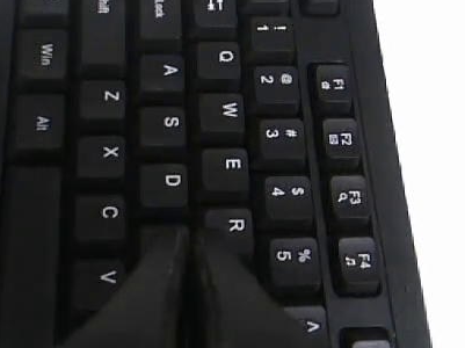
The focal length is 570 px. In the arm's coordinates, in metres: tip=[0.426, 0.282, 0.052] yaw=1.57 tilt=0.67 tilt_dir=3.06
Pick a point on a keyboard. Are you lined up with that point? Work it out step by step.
Keyboard: at (139, 98)
Going straight down, the gripper lands at: (168, 307)
Error right in the picture ≈ -0.012 m
Error up in the picture ≈ 0.065 m
Picture right, in the arm's axes = (cos(yaw), sin(yaw)) = (cos(1.57), sin(1.57)) = (0.001, 1.000)
Picture up, in the arm's axes = (-sin(yaw), cos(yaw)) = (-1.000, 0.001)
Move = error right * picture right + error up * picture up = -0.012 * (0.001, 1.000) + 0.065 * (-1.000, 0.001) = (-0.065, -0.012) m
Target = tip + move = (0.426, 0.282) + (-0.065, -0.012) = (0.361, 0.270) m
Distance to move = sqrt((-0.065)^2 + (-0.012)^2) = 0.066 m
Lined up (within 0.02 m)? 0.066 >= 0.02, so no
